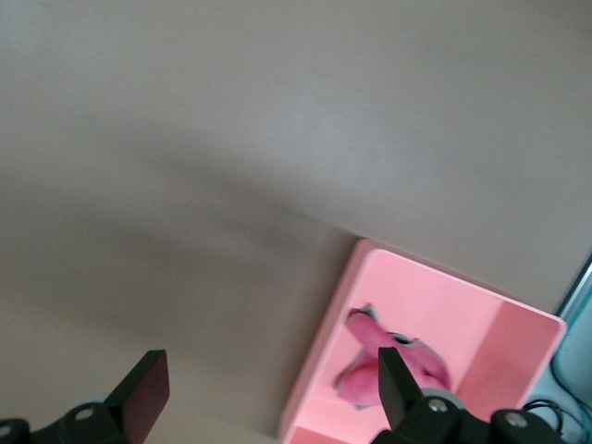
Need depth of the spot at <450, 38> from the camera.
437 mm

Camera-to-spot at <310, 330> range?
503 mm

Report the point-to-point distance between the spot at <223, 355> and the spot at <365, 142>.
355 mm

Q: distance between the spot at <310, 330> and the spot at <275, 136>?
270 mm

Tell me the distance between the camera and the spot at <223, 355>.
511 mm

